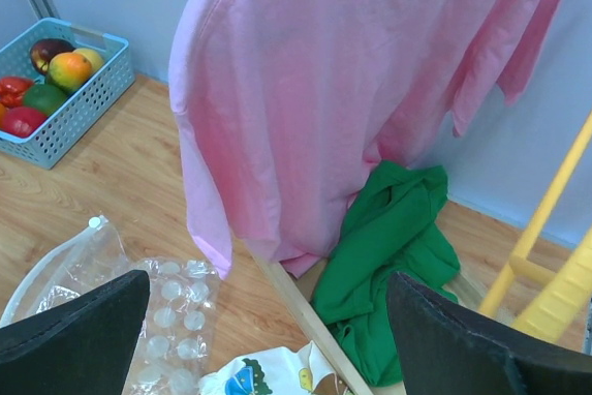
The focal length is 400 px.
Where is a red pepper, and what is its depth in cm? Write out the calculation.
Location: (11, 87)
Endpoints: (3, 103), (19, 77)
Apparent size = √((19 - 3)² + (103 - 77)²) = 31 px
Real size ≈ 5.8 cm
Distance = focal length · real size / apparent size = 400 · 5.8 / 31 = 74.8 cm
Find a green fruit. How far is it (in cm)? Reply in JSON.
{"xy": [45, 97], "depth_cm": 72.4}
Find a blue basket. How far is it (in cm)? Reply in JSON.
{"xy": [66, 125], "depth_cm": 70.3}
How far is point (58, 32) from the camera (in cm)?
82.0
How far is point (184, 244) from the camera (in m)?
0.636
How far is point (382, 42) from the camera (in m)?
0.333
